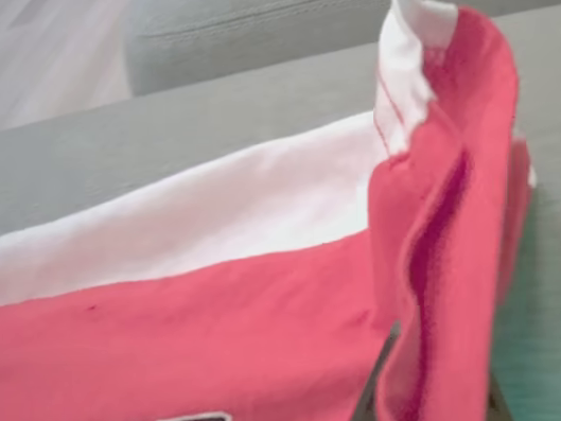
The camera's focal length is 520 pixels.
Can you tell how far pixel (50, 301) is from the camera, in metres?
roughly 0.171m

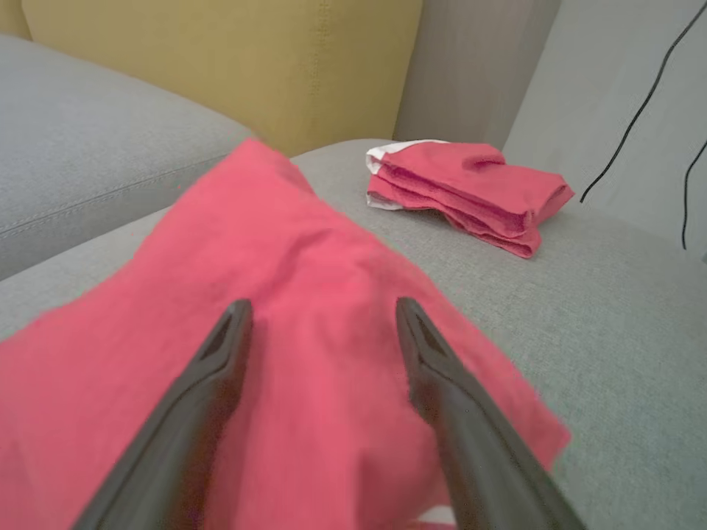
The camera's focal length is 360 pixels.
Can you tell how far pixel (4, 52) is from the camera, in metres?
roughly 0.670m

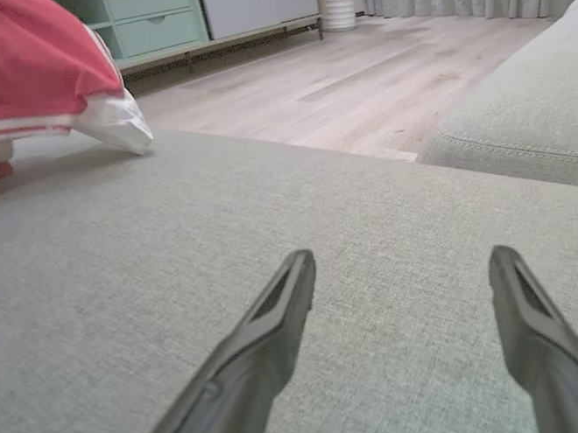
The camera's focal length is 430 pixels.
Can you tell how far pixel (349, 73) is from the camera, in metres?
roughly 2.128m

